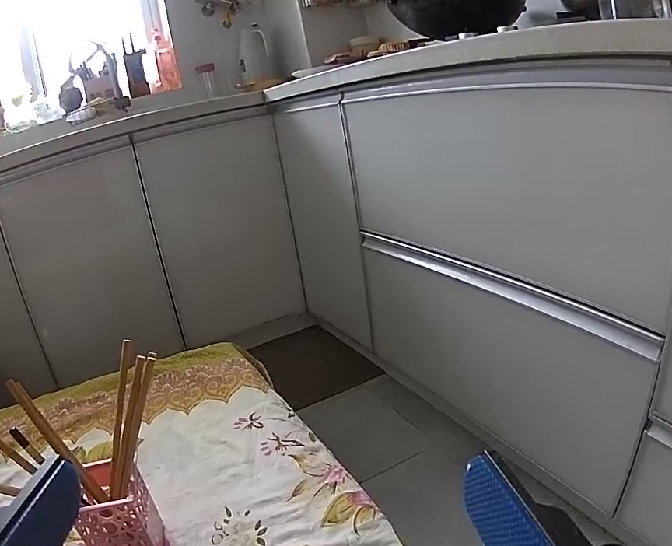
Operator: Which is the closer of the two, the point at (218, 447) or the point at (201, 138)?
Robot: point at (218, 447)
Operator: Looking at this photo, what's the depth of the point at (597, 481), in meters? Digits only.
Robot: 0.636
Operator: In this picture, how far from the camera is the point at (195, 416), in meters? Digits only.
Robot: 0.661
Operator: Judge whether the point at (492, 278) lies more than 0.3 meters away from the camera. (yes/no)
Robot: yes
Operator: Compute the depth of the point at (456, 47) in camera coordinates. Measure in meters. Digits only.
Robot: 0.654
Operator: If you measured straight from the point at (195, 416) to the point at (487, 173) with a ruler, what would you get, in meters? Digits only.
Robot: 0.581
